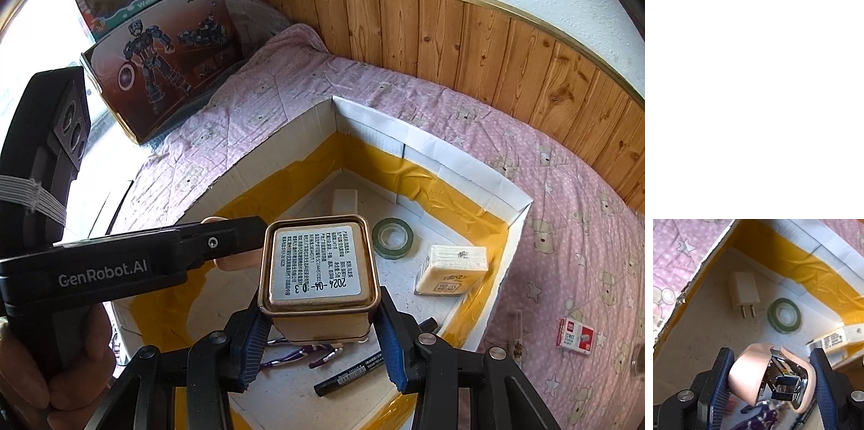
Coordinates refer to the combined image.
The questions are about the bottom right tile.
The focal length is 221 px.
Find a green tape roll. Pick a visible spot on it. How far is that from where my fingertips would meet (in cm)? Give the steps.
Where the fingertips would meet: at (769, 353), depth ~ 13.1 cm
Green tape roll: at (784, 316), depth ~ 29.2 cm
Forward = object depth - fingertip depth = 29.2 - 13.1 = 16.1 cm
Right of the fingertips ~ 2.0 cm
Down from the fingertips ~ -0.8 cm
Total distance = sqrt(forward**2 + right**2 + down**2) = sqrt(16.1**2 + 2.0**2 + (-0.8)**2) = 16.2 cm
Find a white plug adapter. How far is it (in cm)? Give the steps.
Pixel: (744, 294)
Edge pixels: (740, 271), (747, 313)
Size in pixels = sqrt((747 - 740)**2 + (313 - 271)**2) = 43 px
True size ~ 5.2 cm
Depth = focal length * true size / size in pixels = 221 * 5.2 / 43 = 26.7 cm
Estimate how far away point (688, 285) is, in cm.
11.9
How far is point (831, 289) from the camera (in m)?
0.292
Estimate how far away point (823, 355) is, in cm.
11.1
